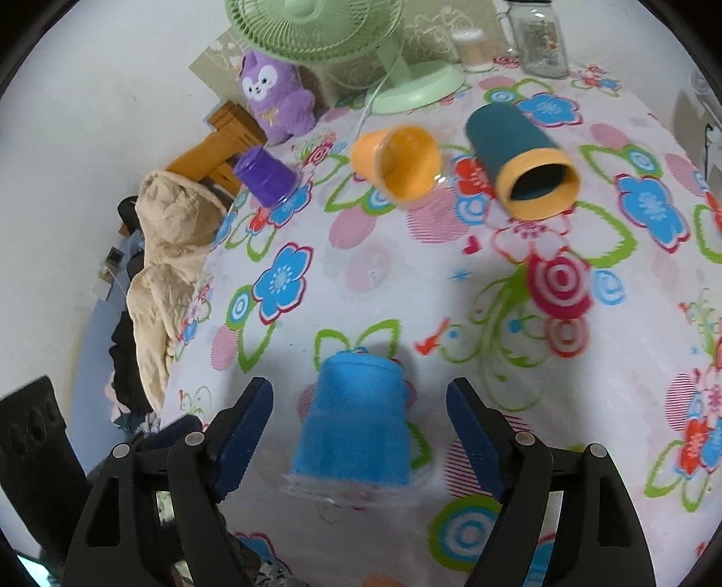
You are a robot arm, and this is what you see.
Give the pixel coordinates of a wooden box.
no wooden box in view
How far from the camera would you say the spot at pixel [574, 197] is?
14.7 cm
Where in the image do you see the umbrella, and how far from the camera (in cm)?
no umbrella in view
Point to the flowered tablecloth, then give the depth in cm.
[361, 280], 23.4 cm
